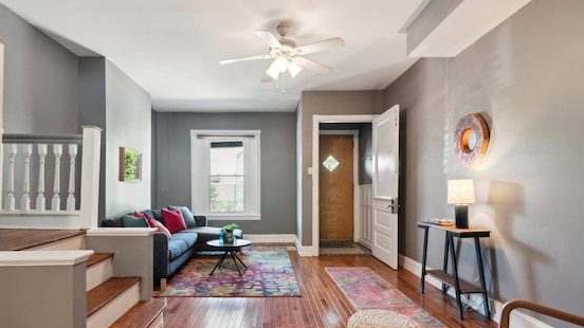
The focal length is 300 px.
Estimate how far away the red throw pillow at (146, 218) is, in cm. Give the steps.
Opposite edges: (133, 212), (157, 228)
Actual span ≈ 38.7 cm
Span in the image = √((157 - 133)² + (228 - 212)²) = 29 px
Depth = focal length · actual span / span in the image = 300 · 38.7 / 29 = 400.3 cm
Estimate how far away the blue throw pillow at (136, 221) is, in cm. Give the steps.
Opposite edges: (121, 221), (147, 221)
Actual span ≈ 31.1 cm
Span in the image = 147 - 121 = 26 px
Depth = focal length · actual span / span in the image = 300 · 31.1 / 26 = 358.8 cm
